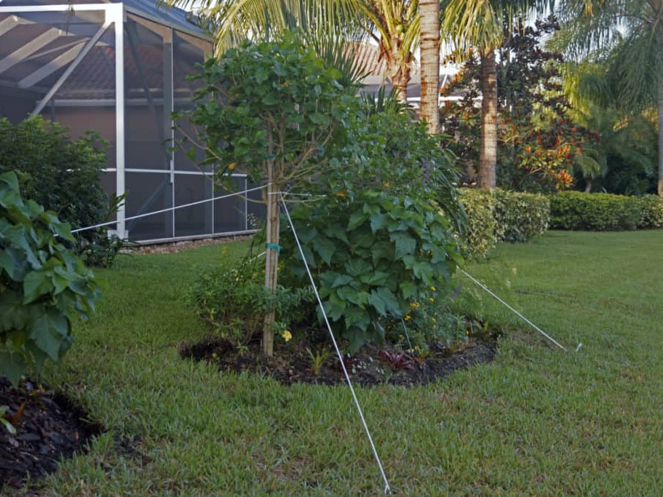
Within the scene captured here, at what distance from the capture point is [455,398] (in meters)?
3.93

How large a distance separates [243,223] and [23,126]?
763 centimetres

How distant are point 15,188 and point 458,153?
15617 mm

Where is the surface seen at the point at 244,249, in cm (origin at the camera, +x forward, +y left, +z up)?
(1168, 140, -1)

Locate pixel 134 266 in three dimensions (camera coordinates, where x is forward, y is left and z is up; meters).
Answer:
(8.31, 2.26, -0.21)

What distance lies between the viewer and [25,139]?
690 centimetres

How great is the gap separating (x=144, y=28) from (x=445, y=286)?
27.3 ft

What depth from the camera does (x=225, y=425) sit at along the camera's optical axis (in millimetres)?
3347

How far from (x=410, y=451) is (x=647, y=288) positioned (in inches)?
265

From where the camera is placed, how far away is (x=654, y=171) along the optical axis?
26741 mm

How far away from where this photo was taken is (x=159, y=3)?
10.8 meters

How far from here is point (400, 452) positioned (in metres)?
3.17

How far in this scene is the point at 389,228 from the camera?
4177mm

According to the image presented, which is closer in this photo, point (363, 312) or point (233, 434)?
point (233, 434)

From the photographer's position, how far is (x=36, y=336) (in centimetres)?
249

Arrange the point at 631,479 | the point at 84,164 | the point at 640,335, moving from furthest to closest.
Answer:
1. the point at 84,164
2. the point at 640,335
3. the point at 631,479

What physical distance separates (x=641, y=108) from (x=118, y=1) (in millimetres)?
18132

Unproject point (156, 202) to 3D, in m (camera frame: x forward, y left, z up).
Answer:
(11.67, 2.82, 0.74)

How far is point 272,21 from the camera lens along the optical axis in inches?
417

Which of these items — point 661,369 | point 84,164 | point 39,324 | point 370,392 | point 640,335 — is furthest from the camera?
point 84,164

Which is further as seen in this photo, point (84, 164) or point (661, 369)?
point (84, 164)

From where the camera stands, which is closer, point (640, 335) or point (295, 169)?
point (295, 169)

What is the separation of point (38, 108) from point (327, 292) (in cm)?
820
